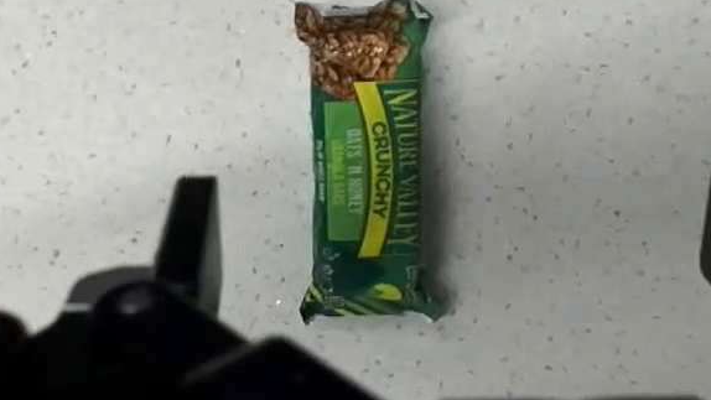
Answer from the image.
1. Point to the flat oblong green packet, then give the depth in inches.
(367,165), 12.9 inches
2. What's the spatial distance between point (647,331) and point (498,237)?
2.9 inches
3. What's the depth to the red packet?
I can't see the red packet here.
